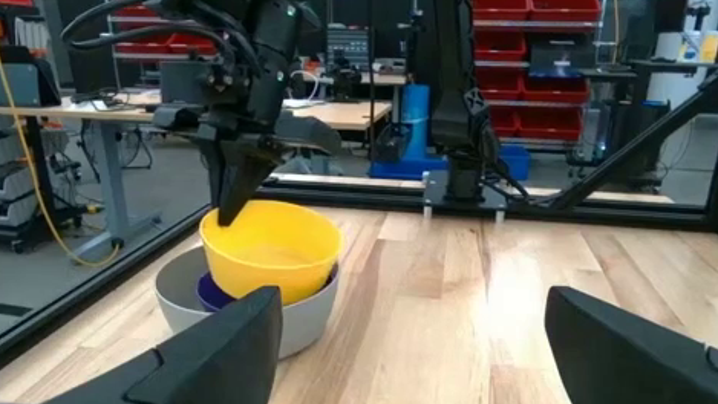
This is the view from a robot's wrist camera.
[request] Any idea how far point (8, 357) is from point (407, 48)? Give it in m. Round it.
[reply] 3.5 metres.
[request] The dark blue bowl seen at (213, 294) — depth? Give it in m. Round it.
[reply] 0.4 metres.
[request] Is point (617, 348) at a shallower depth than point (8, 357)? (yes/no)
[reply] Yes.
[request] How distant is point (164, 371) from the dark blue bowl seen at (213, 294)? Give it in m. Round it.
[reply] 0.4 metres.
